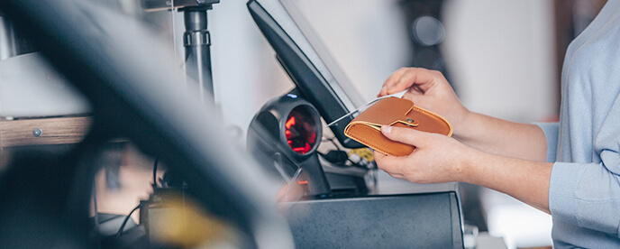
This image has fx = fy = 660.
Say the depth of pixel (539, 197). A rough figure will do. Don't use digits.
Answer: Seventy-nine centimetres.
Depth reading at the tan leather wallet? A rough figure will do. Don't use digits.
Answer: Seventy-nine centimetres.
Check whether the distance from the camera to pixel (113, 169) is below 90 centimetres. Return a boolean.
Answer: True
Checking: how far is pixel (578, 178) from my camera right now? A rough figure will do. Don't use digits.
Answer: Seventy-seven centimetres.
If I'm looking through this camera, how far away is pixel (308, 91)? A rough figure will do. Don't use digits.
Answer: Ninety-three centimetres.
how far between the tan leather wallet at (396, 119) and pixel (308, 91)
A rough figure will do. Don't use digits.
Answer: Eighteen centimetres.
